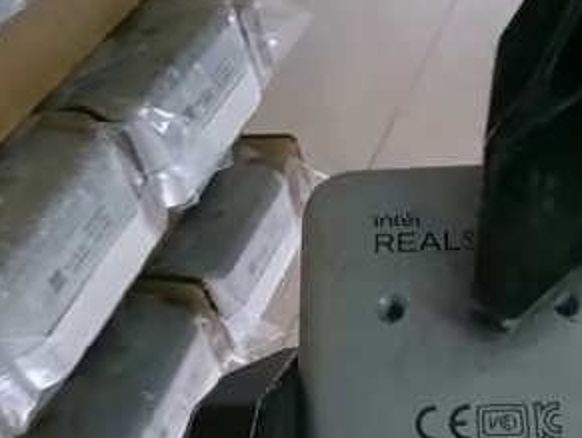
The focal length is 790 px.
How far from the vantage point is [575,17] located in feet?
0.254

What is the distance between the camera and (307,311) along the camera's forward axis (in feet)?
0.313

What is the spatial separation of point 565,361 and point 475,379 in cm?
1.0

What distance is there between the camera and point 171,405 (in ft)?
0.543

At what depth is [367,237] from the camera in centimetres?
9.5

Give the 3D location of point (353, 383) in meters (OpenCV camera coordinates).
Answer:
(0.007, 0.018, 0.086)

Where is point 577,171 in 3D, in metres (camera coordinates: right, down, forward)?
(0.029, -0.005, 0.078)

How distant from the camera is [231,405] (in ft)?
0.267

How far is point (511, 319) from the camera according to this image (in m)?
0.084

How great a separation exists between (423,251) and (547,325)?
1.7 centimetres

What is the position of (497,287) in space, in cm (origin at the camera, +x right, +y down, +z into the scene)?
(2.3, 0.7, 8.5)

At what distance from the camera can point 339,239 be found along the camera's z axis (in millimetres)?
97

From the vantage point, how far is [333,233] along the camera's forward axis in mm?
99

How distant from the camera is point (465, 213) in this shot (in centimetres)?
9.5
